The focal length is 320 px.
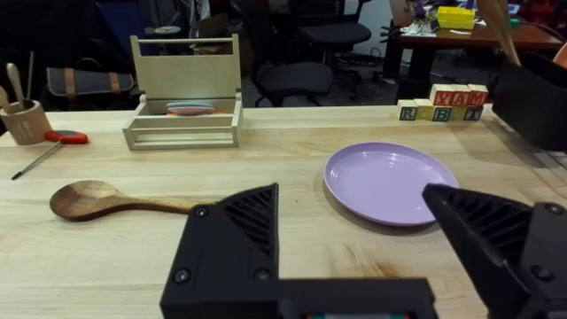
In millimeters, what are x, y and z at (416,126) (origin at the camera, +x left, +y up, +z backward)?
(-251, 68, -597)

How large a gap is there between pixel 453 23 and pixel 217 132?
1449 mm

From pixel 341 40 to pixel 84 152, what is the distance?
2.187m

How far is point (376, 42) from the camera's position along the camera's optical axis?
313.4cm

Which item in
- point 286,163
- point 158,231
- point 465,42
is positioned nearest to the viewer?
point 158,231

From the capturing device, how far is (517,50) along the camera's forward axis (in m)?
1.425

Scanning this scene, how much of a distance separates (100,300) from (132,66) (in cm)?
117.6

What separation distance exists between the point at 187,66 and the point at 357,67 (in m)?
2.979

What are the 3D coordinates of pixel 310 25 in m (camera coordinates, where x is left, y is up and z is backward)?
(-0.256, 1.192, -2.795)

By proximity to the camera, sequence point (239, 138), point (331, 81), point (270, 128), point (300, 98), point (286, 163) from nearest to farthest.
point (286, 163) → point (239, 138) → point (270, 128) → point (331, 81) → point (300, 98)

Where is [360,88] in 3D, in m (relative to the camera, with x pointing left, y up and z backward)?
(-0.719, 0.678, -2.929)

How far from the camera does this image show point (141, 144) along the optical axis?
54.0cm

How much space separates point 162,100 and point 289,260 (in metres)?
0.409

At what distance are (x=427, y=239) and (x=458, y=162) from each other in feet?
0.612

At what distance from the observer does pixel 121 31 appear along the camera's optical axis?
4.612ft

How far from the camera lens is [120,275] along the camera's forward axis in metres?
0.346

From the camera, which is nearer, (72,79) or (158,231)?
(158,231)

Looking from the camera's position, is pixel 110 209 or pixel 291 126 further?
pixel 291 126

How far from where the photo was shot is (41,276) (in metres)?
0.346

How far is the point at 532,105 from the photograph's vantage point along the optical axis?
1.520 feet

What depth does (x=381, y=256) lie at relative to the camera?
360 mm

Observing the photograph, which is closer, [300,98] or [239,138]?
[239,138]

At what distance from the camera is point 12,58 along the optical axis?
1.069 m
